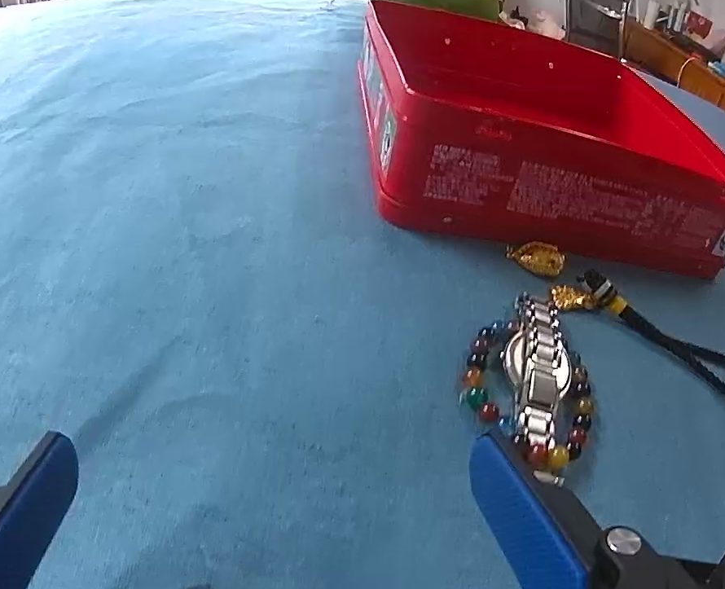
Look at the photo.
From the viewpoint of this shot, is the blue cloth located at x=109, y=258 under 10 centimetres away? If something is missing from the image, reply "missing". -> nope
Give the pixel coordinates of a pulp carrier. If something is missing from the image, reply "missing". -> missing
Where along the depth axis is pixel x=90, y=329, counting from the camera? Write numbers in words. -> seventeen centimetres
